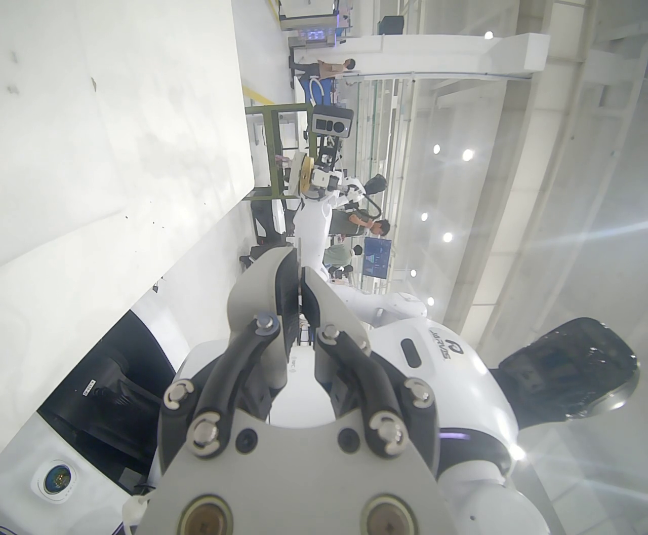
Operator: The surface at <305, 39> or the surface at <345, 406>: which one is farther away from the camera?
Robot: The surface at <305, 39>
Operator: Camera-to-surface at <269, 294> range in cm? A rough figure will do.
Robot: 10 cm
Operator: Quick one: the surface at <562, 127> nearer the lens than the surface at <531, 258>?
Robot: Yes
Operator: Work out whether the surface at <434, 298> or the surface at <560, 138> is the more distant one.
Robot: The surface at <434, 298>
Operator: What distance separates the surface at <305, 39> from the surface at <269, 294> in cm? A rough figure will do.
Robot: 614 cm
